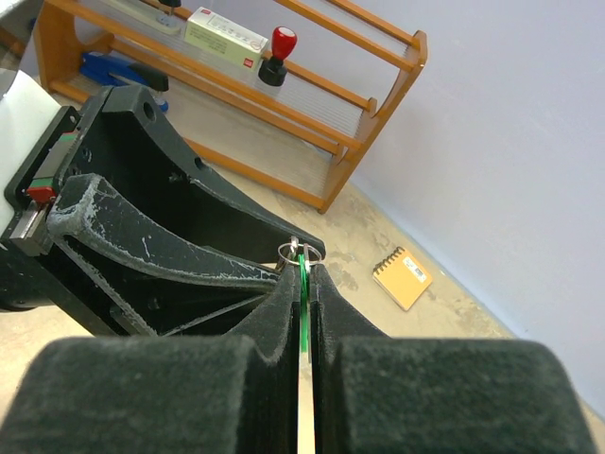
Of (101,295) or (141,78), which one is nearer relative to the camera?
(101,295)

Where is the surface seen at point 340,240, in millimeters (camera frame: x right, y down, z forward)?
(56, 15, 648)

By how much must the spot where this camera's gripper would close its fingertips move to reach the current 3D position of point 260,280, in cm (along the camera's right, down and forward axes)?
(-1.9, 0.5, 0.8)

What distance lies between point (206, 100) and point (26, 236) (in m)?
0.68

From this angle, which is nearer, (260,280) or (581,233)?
(260,280)

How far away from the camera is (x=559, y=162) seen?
0.54 meters

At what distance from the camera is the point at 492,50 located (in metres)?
0.54

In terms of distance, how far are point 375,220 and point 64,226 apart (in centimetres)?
64.3

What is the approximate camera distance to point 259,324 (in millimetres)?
85

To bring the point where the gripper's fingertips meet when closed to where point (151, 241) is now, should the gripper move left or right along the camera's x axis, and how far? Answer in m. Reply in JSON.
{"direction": "left", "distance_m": 0.053}

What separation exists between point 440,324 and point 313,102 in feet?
1.39

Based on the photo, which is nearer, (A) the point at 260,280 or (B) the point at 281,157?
(A) the point at 260,280

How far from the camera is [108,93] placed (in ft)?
0.47

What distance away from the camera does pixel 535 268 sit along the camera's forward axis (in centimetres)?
63.0

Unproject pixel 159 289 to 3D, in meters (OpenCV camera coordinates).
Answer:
(-0.063, 0.024, 0.156)

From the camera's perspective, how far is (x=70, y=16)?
1.801ft

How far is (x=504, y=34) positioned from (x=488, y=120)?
0.396 ft

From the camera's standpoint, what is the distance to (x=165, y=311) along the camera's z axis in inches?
6.29

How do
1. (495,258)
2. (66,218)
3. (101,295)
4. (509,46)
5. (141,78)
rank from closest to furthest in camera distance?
(66,218) → (101,295) → (509,46) → (141,78) → (495,258)

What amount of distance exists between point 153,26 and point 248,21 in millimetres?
297

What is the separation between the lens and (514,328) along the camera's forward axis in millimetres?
693

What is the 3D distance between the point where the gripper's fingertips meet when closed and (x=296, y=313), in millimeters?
53

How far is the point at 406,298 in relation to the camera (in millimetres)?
617

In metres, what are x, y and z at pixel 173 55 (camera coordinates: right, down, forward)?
(-0.186, -0.243, 0.506)

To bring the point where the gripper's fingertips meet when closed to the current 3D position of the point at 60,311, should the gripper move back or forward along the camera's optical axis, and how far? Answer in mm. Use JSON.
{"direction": "forward", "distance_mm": 262}

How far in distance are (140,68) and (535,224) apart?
2.290ft

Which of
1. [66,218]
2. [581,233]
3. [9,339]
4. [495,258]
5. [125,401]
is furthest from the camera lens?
[495,258]
